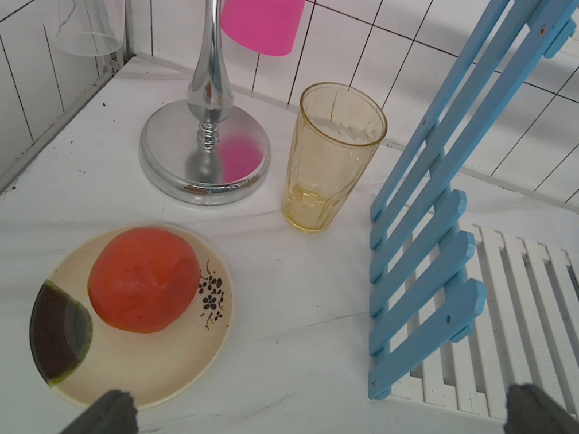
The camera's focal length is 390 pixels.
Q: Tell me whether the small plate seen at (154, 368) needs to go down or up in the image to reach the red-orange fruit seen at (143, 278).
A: up
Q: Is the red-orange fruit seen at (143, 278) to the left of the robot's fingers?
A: yes
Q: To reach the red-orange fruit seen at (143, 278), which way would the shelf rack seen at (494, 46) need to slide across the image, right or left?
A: left
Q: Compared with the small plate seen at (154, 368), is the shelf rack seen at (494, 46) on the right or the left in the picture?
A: right
